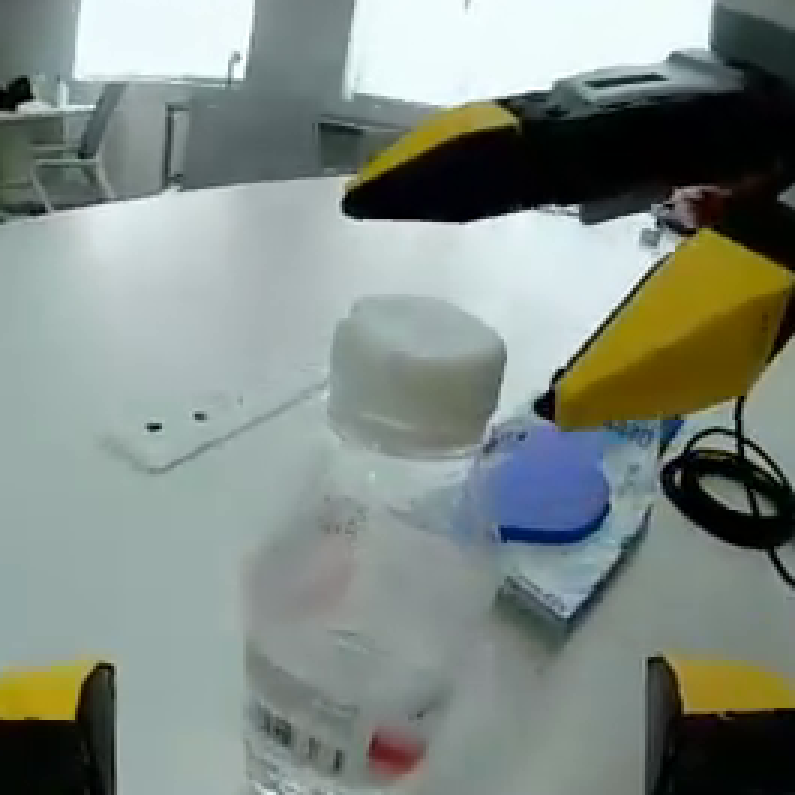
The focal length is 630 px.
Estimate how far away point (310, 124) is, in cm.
206.8
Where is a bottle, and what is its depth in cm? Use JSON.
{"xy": [373, 583], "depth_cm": 11.9}
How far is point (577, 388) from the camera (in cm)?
9.1
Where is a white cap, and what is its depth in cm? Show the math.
Pixel: (412, 364)
Edge pixels: (330, 369), (500, 379)
Apparent span = √((500 − 330)² + (379 − 369)²) = 170 px
Actual span ≈ 3.0 cm
Depth = focal length × actual span / apparent span = 630 × 3.0 / 170 = 11.1 cm
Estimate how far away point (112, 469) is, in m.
0.339
